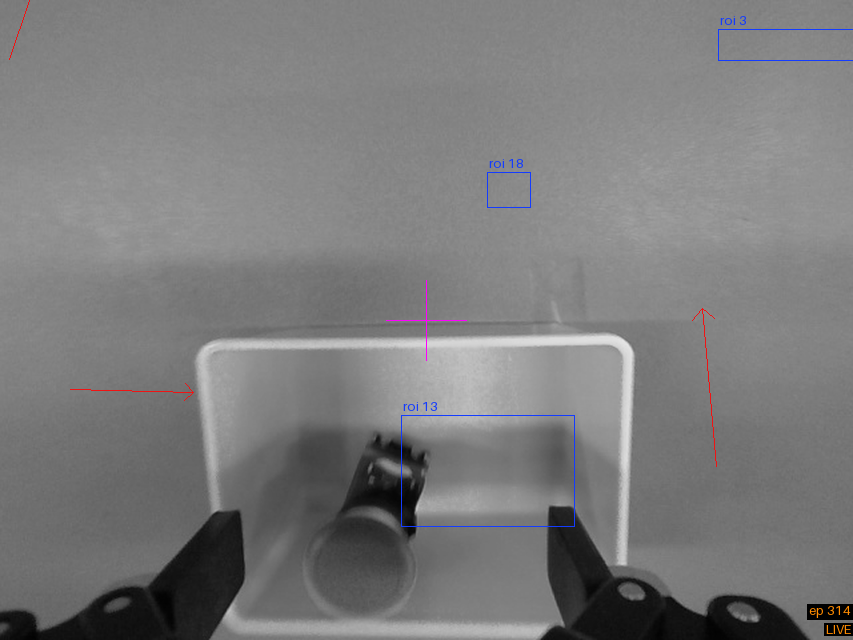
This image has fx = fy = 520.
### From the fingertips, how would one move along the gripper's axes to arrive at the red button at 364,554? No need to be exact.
left: 1 centimetre, down: 2 centimetres and forward: 2 centimetres

